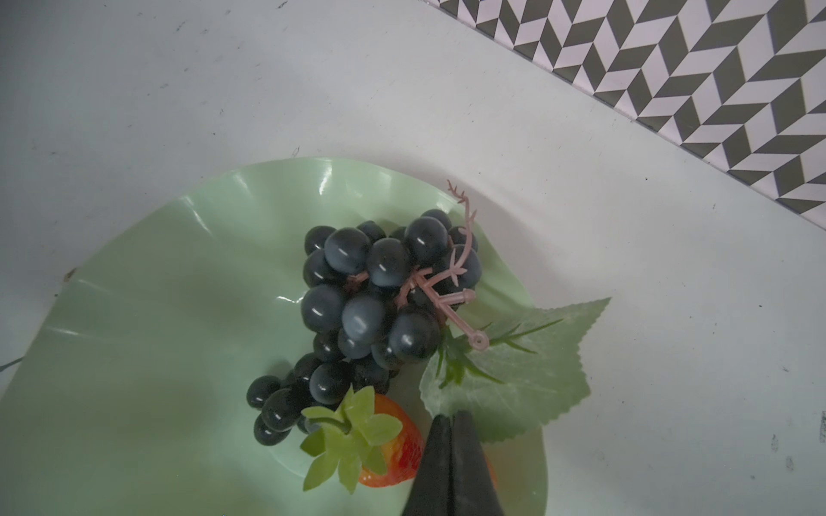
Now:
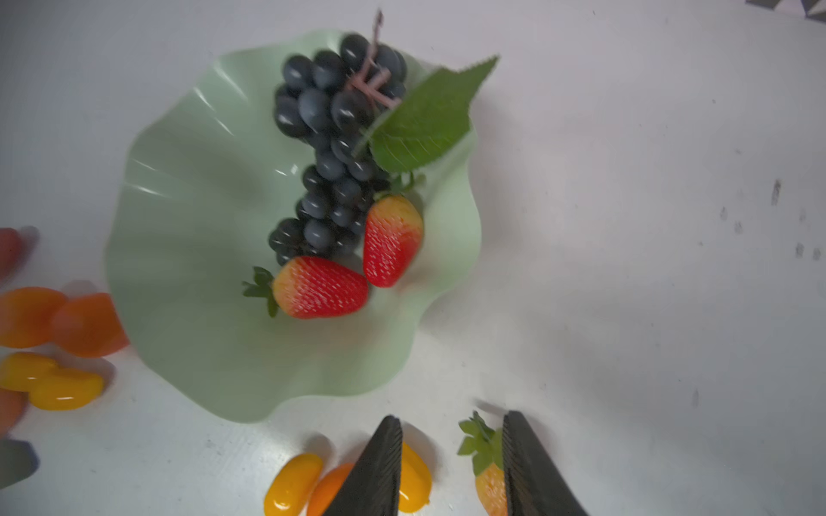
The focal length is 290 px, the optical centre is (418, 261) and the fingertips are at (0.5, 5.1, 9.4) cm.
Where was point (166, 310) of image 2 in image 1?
out of view
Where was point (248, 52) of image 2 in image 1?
[272, 163]
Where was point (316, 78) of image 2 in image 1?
[373, 272]
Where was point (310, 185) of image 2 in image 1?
[324, 353]
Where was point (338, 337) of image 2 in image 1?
out of view
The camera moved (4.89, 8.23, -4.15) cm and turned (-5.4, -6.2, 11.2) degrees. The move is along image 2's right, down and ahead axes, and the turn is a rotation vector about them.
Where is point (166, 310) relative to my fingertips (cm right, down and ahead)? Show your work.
Same point in image 1: out of view, so can't triangulate
Depth ≈ 17.7 cm
Right of the camera ≈ -15.5 cm
Down from the camera ≈ 2.8 cm
From the fingertips = (right, down, depth) - fingertips = (-15.5, 2.8, 17.7) - (0.5, 5.1, 9.4) = (-16.0, -2.3, 8.3) cm
Between the fingers? no
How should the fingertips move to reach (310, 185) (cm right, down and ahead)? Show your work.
Same point in image 1: (324, 353)
Lens distortion: small
Without the rotation = (324, 353) rotated by (5.4, 6.2, -11.2) degrees = (375, 334)
Shift in y = 334 - 185 = 149 px
Pixels from centre = 334 - 261 = 73 px
Depth = (focal length · move down - pixels from centre · move ahead) / shift = (290 · 8.23 - 73 · (-4.15)) / 149 = (2386.7 - (-302.95)) / 149 = 2689.65 / 149 = 18.1 cm
Right of the camera ≈ -6.8 cm
Down from the camera ≈ -4.4 cm
From the fingertips = (right, down, depth) - fingertips = (-6.8, -4.4, 18.1) - (0.5, 5.1, 9.4) = (-7.3, -9.5, 8.7) cm
Between the fingers? no
